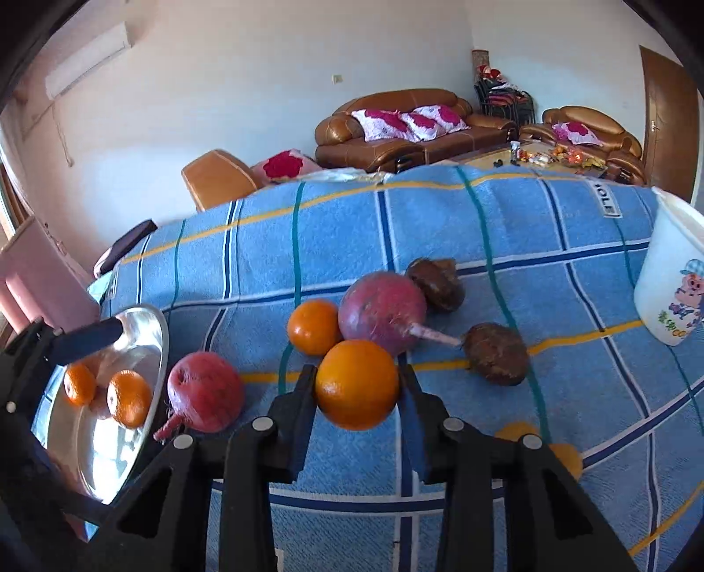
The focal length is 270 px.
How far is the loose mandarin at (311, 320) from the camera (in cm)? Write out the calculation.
True size ≈ 3.7 cm
Edges: (308, 300), (318, 356)
Size in pixels = sqrt((318 - 308)^2 + (356 - 300)^2) = 57 px
Depth = focal length * true size / size in pixels = 270 * 3.7 / 57 = 17.5 cm
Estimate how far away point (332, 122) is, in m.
2.00
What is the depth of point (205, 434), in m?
0.14
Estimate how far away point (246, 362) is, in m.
0.18
